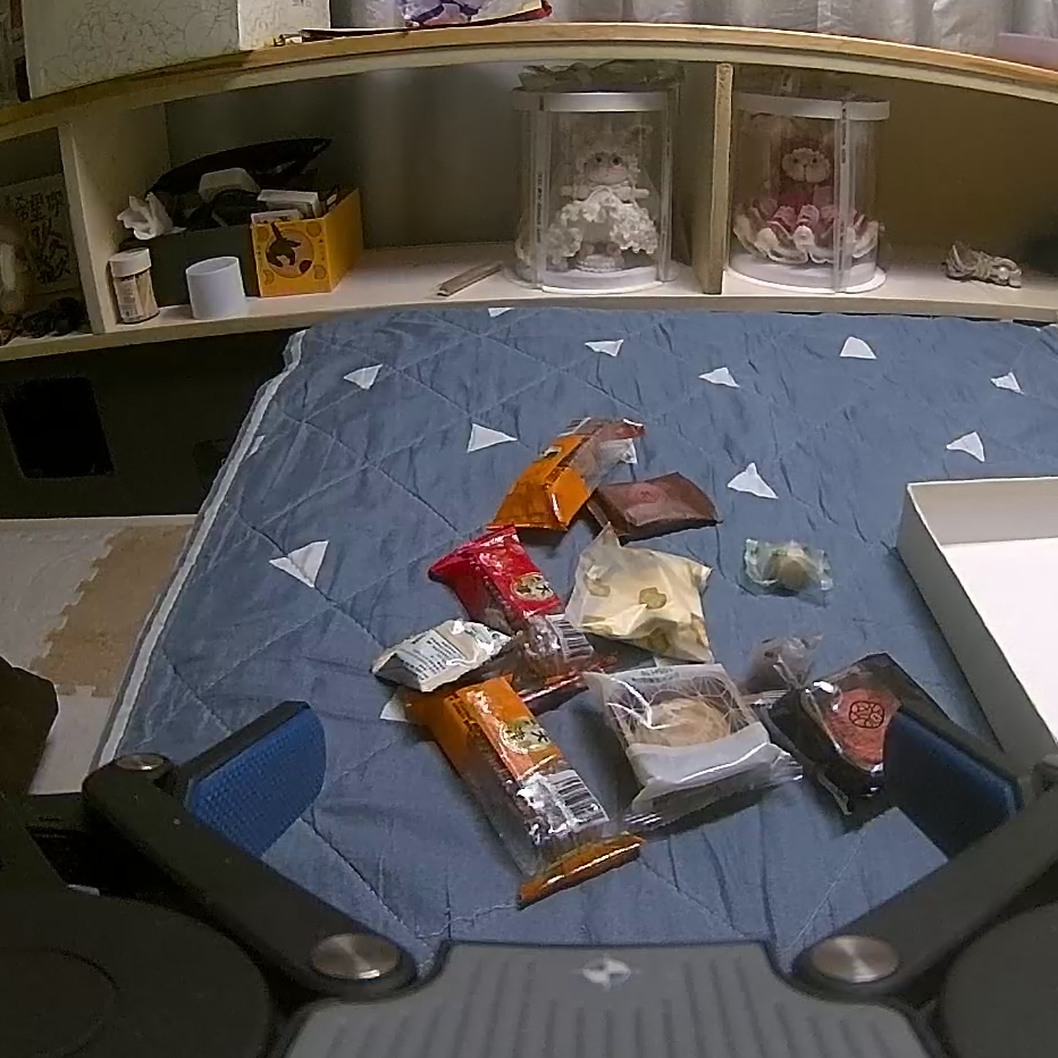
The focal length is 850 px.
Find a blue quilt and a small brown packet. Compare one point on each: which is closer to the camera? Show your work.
Blue quilt: pixel (394, 429), depth ≈ 64.6 cm
Small brown packet: pixel (647, 506), depth ≈ 57.5 cm
Compare the depths: 57.5 < 64.6
Closer: small brown packet
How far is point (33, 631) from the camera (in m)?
0.80
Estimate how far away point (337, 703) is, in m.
0.42
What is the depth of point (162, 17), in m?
0.63
